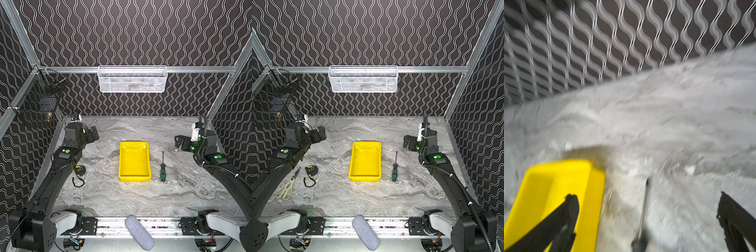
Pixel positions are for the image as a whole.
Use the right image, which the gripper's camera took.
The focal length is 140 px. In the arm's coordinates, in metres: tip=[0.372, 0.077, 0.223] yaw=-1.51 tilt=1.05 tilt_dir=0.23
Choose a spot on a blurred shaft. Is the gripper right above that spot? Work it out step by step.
Blurred shaft: pixel (643, 209)
Spot straight below the gripper: (682, 211)
Gap right in the image ≈ -0.076 m
Gap up in the image ≈ 0.005 m
Image right, in the arm's axes = (cos(yaw), sin(yaw)) = (cos(-1.51), sin(-1.51)) = (0.061, -0.998)
Image up, in the arm's axes = (-sin(yaw), cos(yaw)) = (0.998, 0.061)
Move = gap right · image right + gap up · image up = -0.076 · (0.061, -0.998) + 0.005 · (0.998, 0.061) = (0.000, 0.076) m
Goal = tip + move = (0.372, 0.077) + (0.000, 0.076) = (0.372, 0.153) m
Length of the move = √(0.000² + 0.076²) = 0.076 m
Lined up (within 0.02 m)? 0.076 ≥ 0.02, so no
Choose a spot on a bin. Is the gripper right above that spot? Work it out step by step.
Bin: pixel (542, 196)
Spot straight below the gripper: (682, 211)
Gap right in the image ≈ -0.332 m
Gap up in the image ≈ 0.035 m
Image right, in the arm's axes = (cos(yaw), sin(yaw)) = (cos(-1.51), sin(-1.51)) = (0.061, -0.998)
Image up, in the arm's axes = (-sin(yaw), cos(yaw)) = (0.998, 0.061)
Move = gap right · image right + gap up · image up = -0.332 · (0.061, -0.998) + 0.035 · (0.998, 0.061) = (0.015, 0.333) m
Goal = tip + move = (0.372, 0.077) + (0.015, 0.333) = (0.387, 0.410) m
Length of the move = √(0.015² + 0.333²) = 0.333 m
Lined up (within 0.02 m)? 0.333 ≥ 0.02, so no
